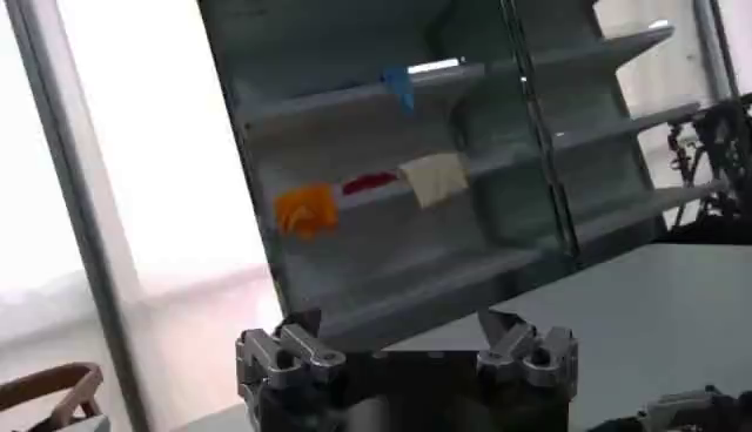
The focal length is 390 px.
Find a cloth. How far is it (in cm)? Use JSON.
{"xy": [435, 173], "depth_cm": 130.0}
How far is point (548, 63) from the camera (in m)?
1.542
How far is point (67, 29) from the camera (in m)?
1.578
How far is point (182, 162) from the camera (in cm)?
164.4
